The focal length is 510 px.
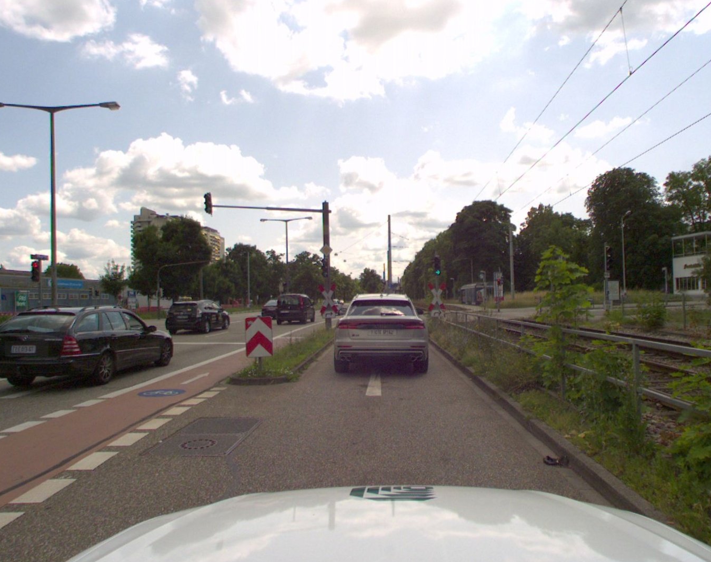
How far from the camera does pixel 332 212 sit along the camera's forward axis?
22558 millimetres

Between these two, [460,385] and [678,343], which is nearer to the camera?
[678,343]

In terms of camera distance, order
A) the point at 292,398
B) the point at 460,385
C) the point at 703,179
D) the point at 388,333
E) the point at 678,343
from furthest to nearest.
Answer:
the point at 703,179 → the point at 388,333 → the point at 460,385 → the point at 292,398 → the point at 678,343

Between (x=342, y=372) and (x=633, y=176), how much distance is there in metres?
70.4

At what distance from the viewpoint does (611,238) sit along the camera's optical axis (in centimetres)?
6726

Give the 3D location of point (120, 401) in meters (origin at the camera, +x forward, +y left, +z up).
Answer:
(7.80, 3.48, -1.78)

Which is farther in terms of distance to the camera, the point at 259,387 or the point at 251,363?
the point at 251,363

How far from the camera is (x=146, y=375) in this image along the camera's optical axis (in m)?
10.7

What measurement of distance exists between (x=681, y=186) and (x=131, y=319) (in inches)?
2947

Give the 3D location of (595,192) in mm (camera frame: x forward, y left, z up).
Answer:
(68861, -33318, 12001)

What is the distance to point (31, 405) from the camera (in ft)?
25.8

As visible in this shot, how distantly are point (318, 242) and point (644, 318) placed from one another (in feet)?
43.8

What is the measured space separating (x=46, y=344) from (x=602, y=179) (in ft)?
242

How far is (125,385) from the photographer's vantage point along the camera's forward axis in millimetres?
9505

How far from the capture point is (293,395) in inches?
318

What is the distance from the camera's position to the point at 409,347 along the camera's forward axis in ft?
32.5

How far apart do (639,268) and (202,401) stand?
2660 inches

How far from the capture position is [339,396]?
804 centimetres

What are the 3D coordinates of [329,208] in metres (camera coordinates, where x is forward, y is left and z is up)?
(22.52, 1.09, 3.11)

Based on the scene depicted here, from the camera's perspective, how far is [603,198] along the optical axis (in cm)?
6919

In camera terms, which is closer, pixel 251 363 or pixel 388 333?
pixel 388 333

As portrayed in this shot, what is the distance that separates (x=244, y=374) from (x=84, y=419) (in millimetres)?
3348

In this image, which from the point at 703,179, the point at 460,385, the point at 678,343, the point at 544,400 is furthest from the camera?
the point at 703,179
